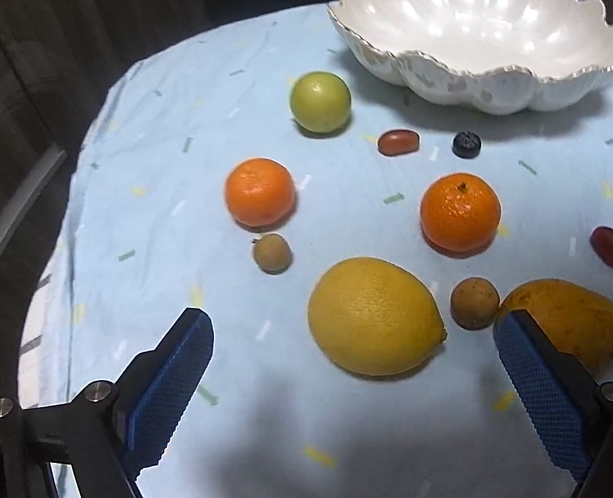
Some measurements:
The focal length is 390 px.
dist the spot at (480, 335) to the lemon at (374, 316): 7cm.
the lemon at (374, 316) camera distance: 16cm.
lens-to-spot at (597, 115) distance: 25cm.
